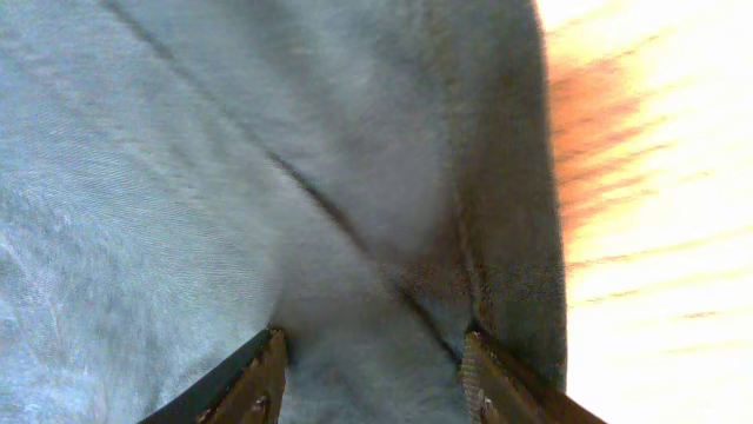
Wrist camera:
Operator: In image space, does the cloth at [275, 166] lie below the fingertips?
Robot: no
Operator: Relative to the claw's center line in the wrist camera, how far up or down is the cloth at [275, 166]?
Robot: up by 43 mm
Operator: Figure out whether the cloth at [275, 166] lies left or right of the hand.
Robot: left
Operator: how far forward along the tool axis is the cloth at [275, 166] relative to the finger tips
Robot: approx. 14 mm
